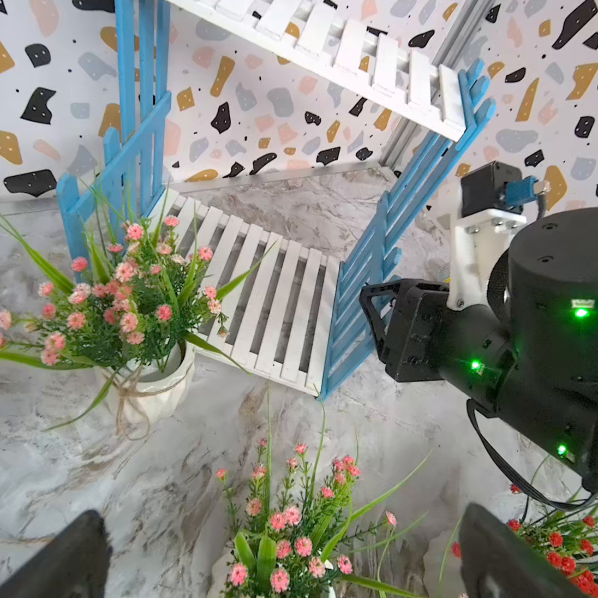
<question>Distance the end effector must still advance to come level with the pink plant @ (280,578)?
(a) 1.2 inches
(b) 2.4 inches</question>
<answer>b</answer>
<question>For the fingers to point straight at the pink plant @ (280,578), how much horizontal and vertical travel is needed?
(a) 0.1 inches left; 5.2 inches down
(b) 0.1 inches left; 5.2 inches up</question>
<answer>a</answer>
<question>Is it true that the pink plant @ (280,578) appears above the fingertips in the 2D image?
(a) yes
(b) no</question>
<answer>b</answer>
